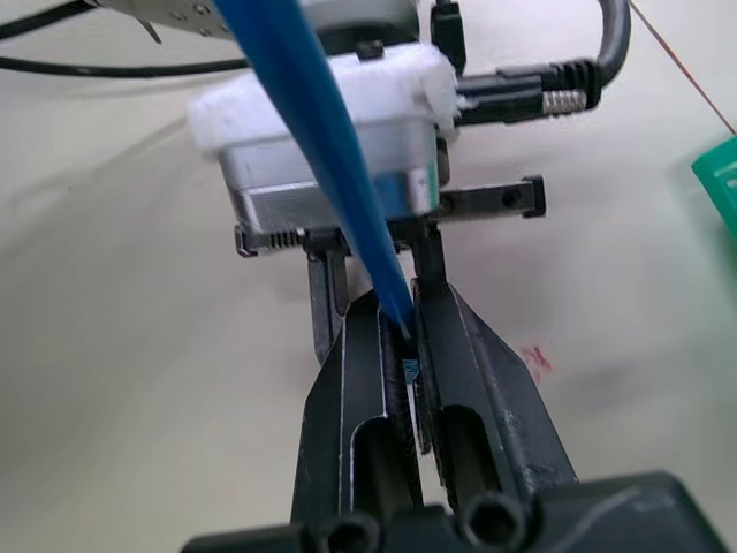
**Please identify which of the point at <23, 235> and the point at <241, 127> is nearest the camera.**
the point at <241, 127>

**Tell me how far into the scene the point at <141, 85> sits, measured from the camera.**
24.4 centimeters

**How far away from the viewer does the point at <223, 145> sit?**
8.9 centimeters

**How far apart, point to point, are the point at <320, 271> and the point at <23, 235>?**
15.8 centimeters

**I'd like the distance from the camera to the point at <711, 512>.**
15.7 centimeters

